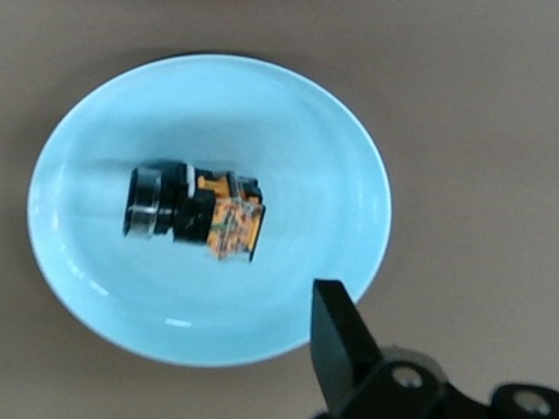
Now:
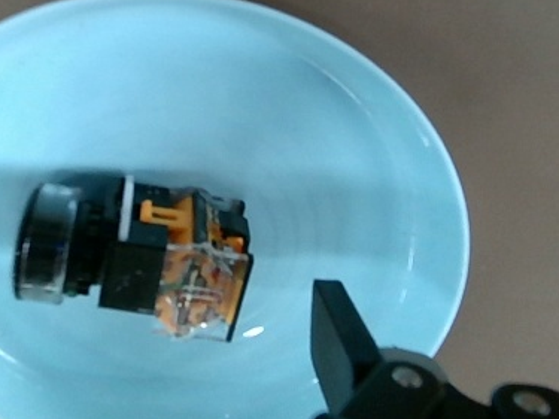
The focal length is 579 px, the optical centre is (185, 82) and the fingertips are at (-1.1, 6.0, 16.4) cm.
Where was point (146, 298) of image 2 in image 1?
[203, 233]
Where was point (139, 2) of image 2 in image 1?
[199, 60]
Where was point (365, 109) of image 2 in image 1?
[329, 122]
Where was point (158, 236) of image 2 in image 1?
[209, 196]
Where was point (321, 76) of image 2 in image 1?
[302, 103]
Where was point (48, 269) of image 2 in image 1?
[146, 218]
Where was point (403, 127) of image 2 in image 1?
[351, 133]
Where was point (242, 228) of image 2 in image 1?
[257, 192]
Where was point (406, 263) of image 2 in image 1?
[356, 205]
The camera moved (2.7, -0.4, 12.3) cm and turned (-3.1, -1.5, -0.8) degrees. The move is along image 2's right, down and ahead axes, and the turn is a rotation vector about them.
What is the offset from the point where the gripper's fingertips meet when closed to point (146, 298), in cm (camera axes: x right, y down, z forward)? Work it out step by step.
In image 1: (203, 233)
Lens distortion: small
Without the rotation = (203, 233) rotated by (3.1, 1.5, 0.8) degrees = (216, 200)
Shift in y = 200 − 298 = -98 px
Pixels from centre = 200 − 82 = 118 px
Depth = (focal length × move down − pixels from centre × move ahead) ÷ shift = (579 × (-0.4) − 118 × 12.3) ÷ (-98) = (-231.6 − 1451.4) ÷ (-98) = -1683 ÷ (-98) = 17.2 cm
Right of the camera = (x − centre x) × depth ÷ focal length = (146 − 185) × 17.2 ÷ 579 = -1.2 cm
Down from the camera = (y − centre y) × depth ÷ focal length = (298 − 82) × 17.2 ÷ 579 = 6.4 cm
From the fingertips = (right, down, depth) − fingertips = (-1.2, 6.4, 17.2) − (-1.1, 6.0, 16.4) = (-0.1, 0.4, 0.8) cm
Between the fingers? maybe
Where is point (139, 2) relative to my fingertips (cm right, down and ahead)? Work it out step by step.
In image 1: (199, 60)
Lens distortion: small
Without the rotation = (199, 60) rotated by (3.1, 1.5, 0.8) degrees = (215, 29)
Shift in x = 215 − 139 = 76 px
Pixels from centre = 215 − 185 = 30 px
Depth = (focal length × move right − pixels from centre × move ahead) ÷ shift = (579 × 2.7 − 30 × 12.3) ÷ 76 = (1563.3 − 369) ÷ 76 = 1194.3 ÷ 76 = 15.7 cm
Right of the camera = (x − centre x) × depth ÷ focal length = (139 − 185) × 15.7 ÷ 579 = -1.2 cm
Down from the camera = (y − centre y) × depth ÷ focal length = (2 − 82) × 15.7 ÷ 579 = -2.2 cm
From the fingertips = (right, down, depth) − fingertips = (-1.2, -2.2, 15.7) − (-1.1, 6.0, 16.4) = (-0.1, -8.2, -0.7) cm
Between the fingers? no
